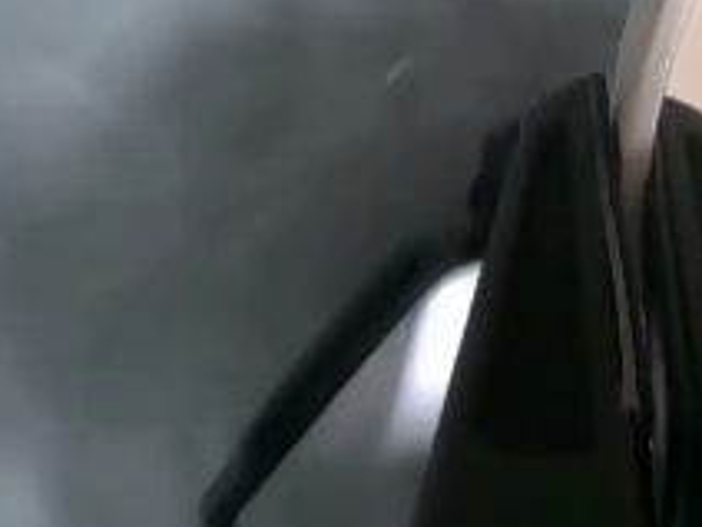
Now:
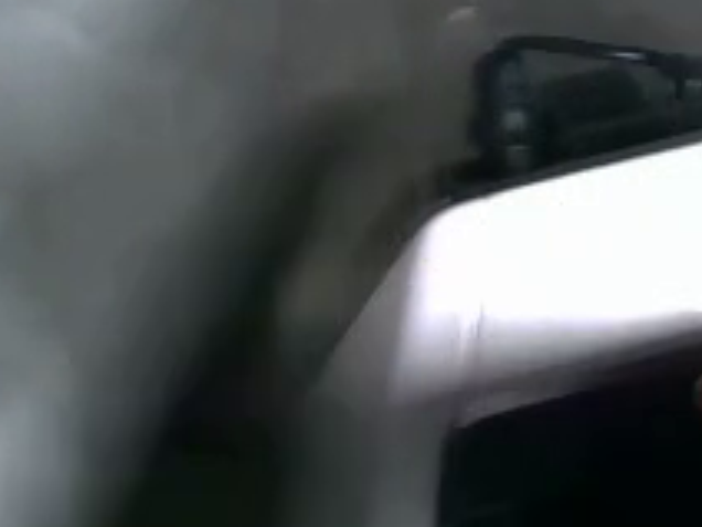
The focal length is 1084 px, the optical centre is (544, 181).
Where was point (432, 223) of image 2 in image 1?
[435, 288]
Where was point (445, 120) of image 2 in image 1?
[447, 190]
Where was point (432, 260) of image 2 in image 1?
[431, 324]
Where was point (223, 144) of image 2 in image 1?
[218, 199]
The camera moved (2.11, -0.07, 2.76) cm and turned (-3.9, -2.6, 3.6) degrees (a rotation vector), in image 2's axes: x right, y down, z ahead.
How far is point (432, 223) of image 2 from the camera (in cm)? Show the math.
In image 1: (435, 288)
Lens distortion: small
Without the rotation = (435, 288) rotated by (3.9, 2.6, -3.6) degrees = (489, 219)
Shift in x = 489 - 432 = 57 px
Pixels from centre = 489 - 544 = -55 px
Depth = (focal length * move right - pixels from centre * move ahead) / shift = (1084 * 2.11 - (-55) * 2.76) / 57 = (2287.24 - (-151.8)) / 57 = 2439.04 / 57 = 42.8 cm
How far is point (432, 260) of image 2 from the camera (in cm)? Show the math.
In image 1: (431, 324)
Lens distortion: small
Without the rotation = (431, 324) rotated by (3.9, 2.6, -3.6) degrees = (488, 254)
Shift in x = 488 - 432 = 56 px
Pixels from centre = 488 - 544 = -56 px
Depth = (focal length * move right - pixels from centre * move ahead) / shift = (1084 * 2.11 - (-56) * 2.76) / 56 = (2287.24 - (-154.56)) / 56 = 2441.8 / 56 = 43.6 cm
